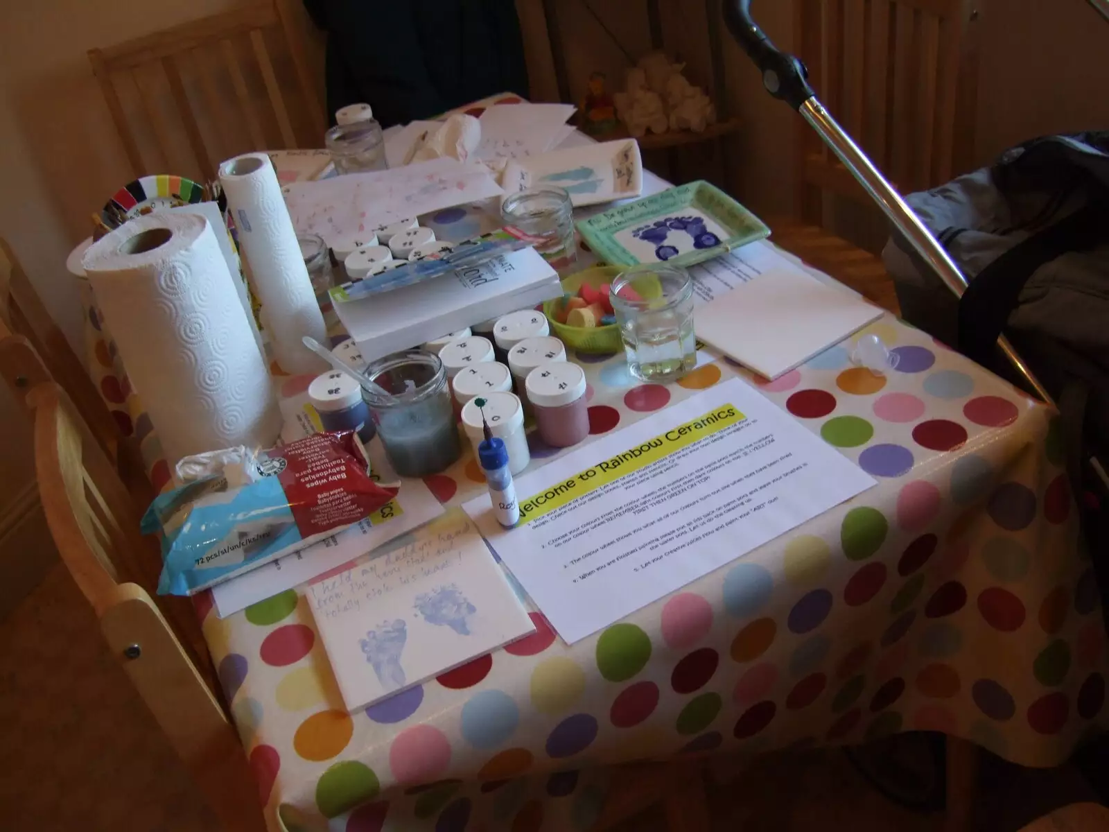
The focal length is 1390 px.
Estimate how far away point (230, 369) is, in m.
1.215
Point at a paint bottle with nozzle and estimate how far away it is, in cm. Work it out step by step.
Location: (497, 475)
Endpoints: (478, 399), (510, 527)
Span in pixels = √((510 - 478)² + (527 - 399)²) = 132 px
Physical span ≈ 10.7 cm
Distance = focal length × physical span / span in pixels = 1390 × 10.7 / 132 = 112.7 cm
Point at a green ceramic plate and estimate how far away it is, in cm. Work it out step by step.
Location: (674, 227)
Endpoints: (582, 238), (760, 220)
Span in pixels = √((760 - 582)² + (238 - 220)²) = 179 px
Physical span ≈ 18.8 cm
Distance = focal length × physical span / span in pixels = 1390 × 18.8 / 179 = 146.0 cm
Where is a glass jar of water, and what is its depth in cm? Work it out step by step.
Location: (656, 321)
Endpoints: (647, 265), (665, 382)
Span in pixels = √((665 - 647)² + (382 - 265)²) = 118 px
Physical span ≈ 10.7 cm
Distance = focal length × physical span / span in pixels = 1390 × 10.7 / 118 = 126.0 cm
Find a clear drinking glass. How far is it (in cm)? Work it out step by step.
Location: (414, 413)
Endpoints: (399, 353), (430, 473)
Span in pixels = √((430 - 399)² + (473 - 353)²) = 124 px
Physical span ≈ 10.7 cm
Distance = focal length × physical span / span in pixels = 1390 × 10.7 / 124 = 119.9 cm
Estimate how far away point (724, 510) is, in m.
1.114
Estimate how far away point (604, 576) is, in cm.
108.5
